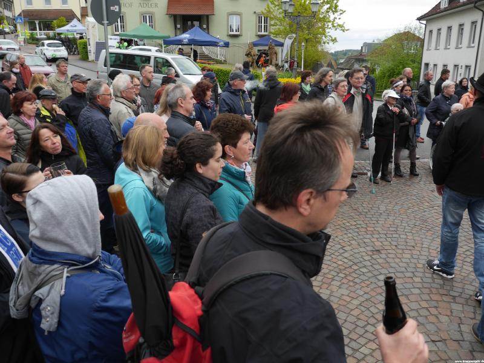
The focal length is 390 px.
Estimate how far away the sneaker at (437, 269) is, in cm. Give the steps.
Opposite edges: (427, 260), (451, 279)
True size across the line of sight ≈ 30.6 cm
Size in the image = √((451 − 427)² + (279 − 260)²) = 31 px
Distance = focal length × true size ÷ size in the image = 390 × 30.6 ÷ 31 = 385.0 cm
